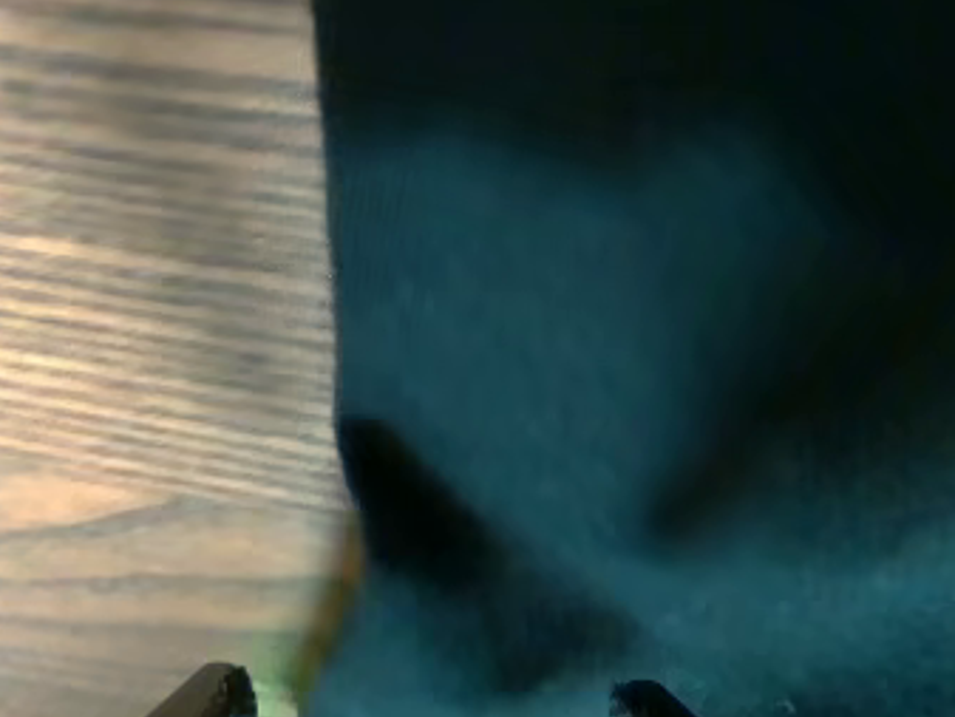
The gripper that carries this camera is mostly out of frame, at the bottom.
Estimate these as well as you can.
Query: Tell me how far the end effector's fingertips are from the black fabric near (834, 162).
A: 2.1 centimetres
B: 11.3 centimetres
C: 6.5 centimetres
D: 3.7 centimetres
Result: C
